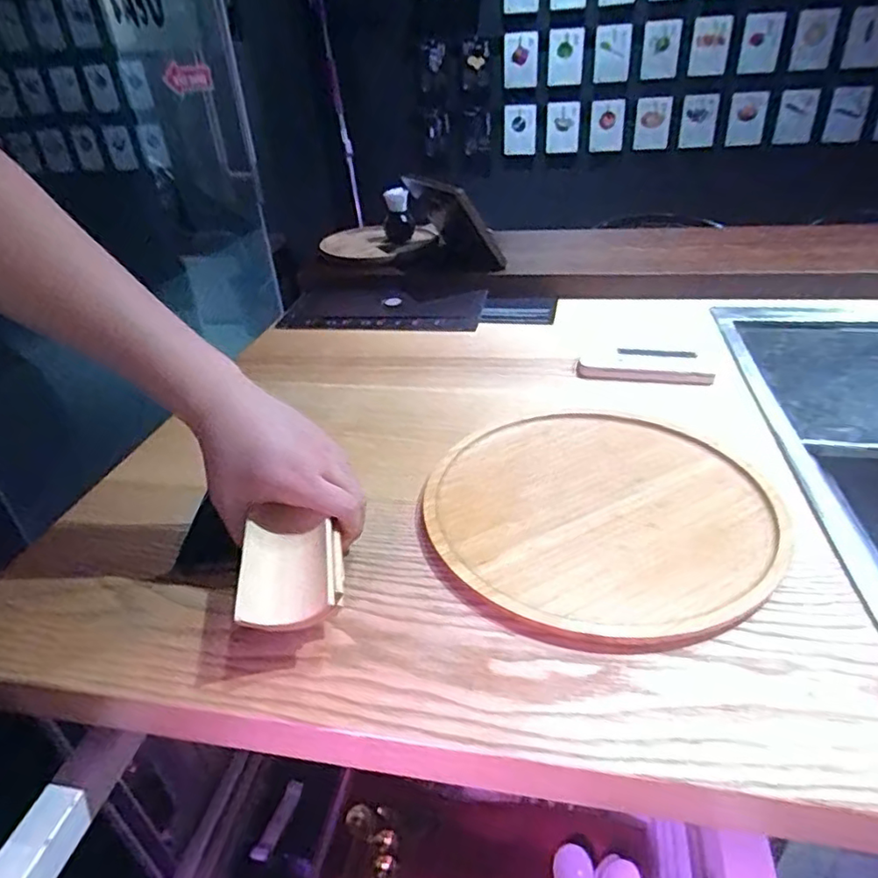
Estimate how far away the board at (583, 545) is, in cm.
51.1
